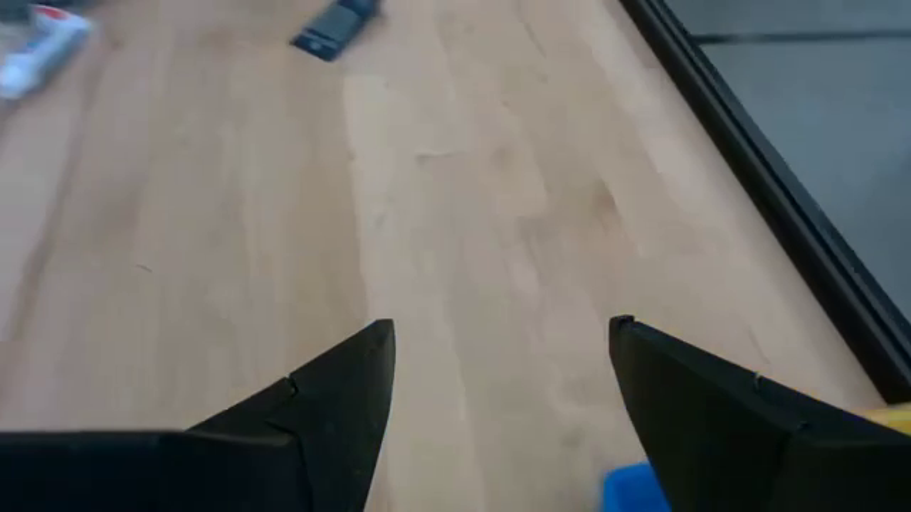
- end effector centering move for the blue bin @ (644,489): Right by 7 cm, down by 10 cm.
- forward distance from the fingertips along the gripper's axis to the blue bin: 5 cm.
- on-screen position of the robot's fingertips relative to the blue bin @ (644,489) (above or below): Above.
